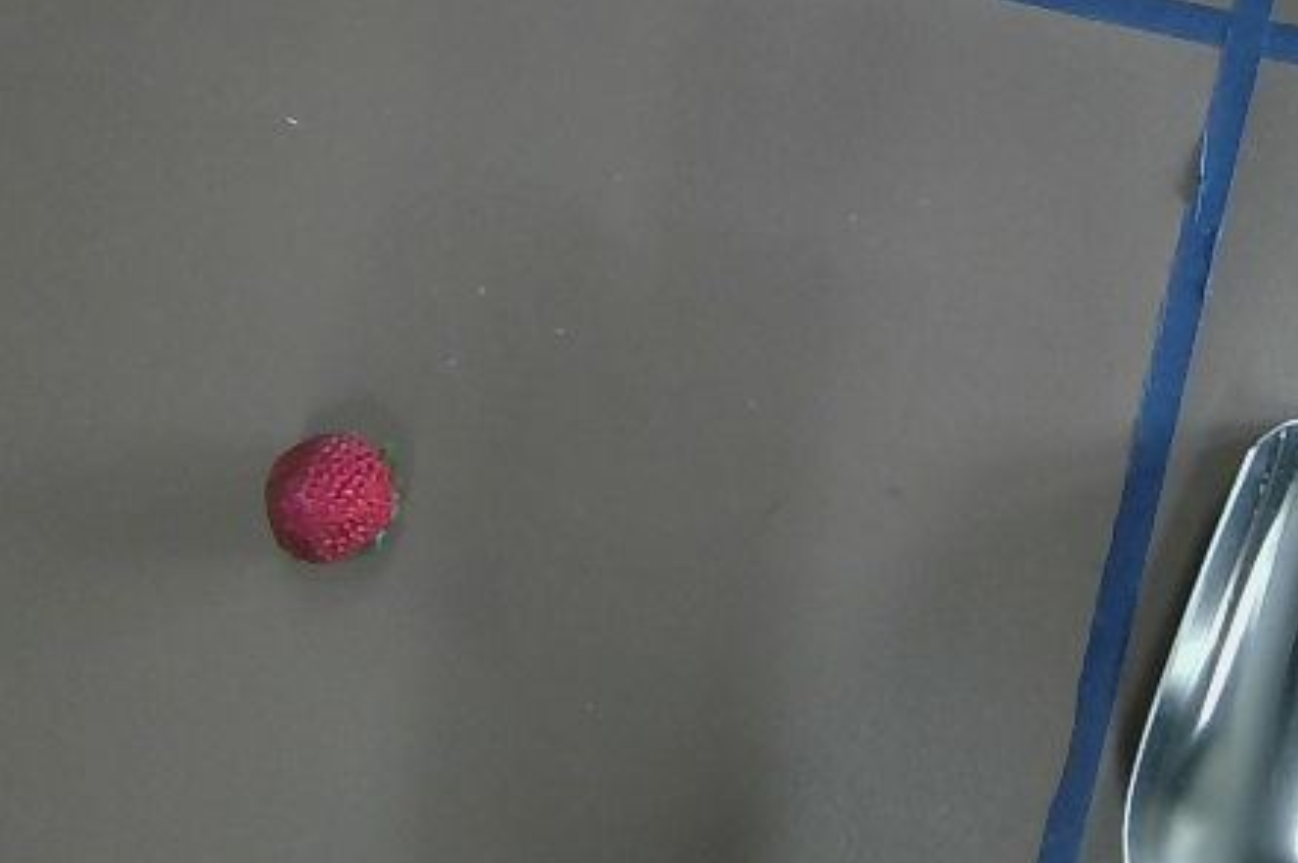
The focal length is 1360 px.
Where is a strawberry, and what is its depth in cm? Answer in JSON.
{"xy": [330, 497], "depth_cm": 33.3}
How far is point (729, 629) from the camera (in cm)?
35.3
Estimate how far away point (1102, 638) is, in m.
0.350
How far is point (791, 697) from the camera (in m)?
0.352
